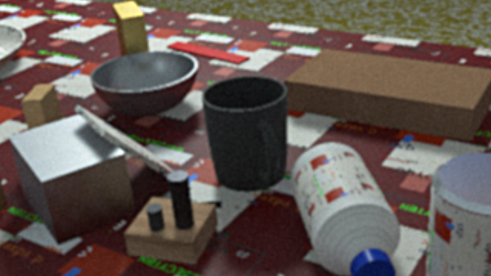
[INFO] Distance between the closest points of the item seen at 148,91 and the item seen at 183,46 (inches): 4.2 inches
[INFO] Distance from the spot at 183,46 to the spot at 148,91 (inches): 10.8 inches
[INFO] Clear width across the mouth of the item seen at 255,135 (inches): 3.1 inches
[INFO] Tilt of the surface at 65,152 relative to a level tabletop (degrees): 0°
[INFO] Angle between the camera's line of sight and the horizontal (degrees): 28°
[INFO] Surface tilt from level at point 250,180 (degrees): 84°
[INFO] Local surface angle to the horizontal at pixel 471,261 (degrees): 90°
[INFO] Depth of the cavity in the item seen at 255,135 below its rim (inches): 3.4 inches
